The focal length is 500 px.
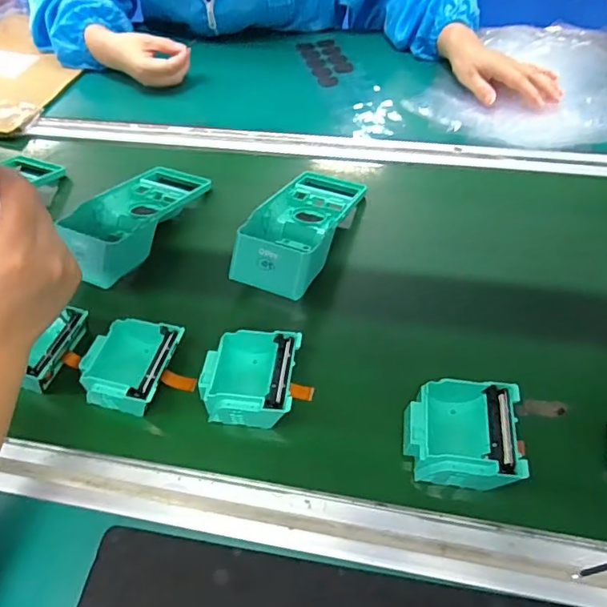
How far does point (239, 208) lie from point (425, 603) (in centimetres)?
43.4

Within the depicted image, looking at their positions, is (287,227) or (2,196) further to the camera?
(287,227)

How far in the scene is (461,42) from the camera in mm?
682

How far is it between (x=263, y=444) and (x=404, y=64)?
2.001ft

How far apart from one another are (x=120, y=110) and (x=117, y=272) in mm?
354

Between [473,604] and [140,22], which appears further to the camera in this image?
[140,22]

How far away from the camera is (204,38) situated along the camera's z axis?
81.7 cm

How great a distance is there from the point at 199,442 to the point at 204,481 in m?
0.052

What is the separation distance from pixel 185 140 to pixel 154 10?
1.038 ft

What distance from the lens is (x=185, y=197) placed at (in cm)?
55.1

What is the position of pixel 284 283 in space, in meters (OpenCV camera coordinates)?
(-0.018, -0.018, 0.461)

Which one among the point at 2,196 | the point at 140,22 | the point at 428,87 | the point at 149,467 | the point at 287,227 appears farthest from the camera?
the point at 140,22

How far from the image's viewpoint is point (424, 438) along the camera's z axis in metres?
0.367

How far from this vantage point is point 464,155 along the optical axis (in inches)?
23.67

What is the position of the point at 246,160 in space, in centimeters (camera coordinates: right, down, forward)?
(-7.2, -18.0, 62.5)

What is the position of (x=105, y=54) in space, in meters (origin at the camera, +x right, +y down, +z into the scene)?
(-0.286, -0.359, 0.716)

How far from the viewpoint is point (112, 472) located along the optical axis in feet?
1.293

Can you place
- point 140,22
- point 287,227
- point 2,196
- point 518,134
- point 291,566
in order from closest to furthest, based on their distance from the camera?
point 2,196
point 291,566
point 287,227
point 518,134
point 140,22

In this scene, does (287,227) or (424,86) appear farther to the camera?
(424,86)

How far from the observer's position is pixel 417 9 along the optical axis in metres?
0.719

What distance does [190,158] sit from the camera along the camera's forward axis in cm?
62.8

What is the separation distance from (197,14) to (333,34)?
219mm

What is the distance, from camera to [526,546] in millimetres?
348
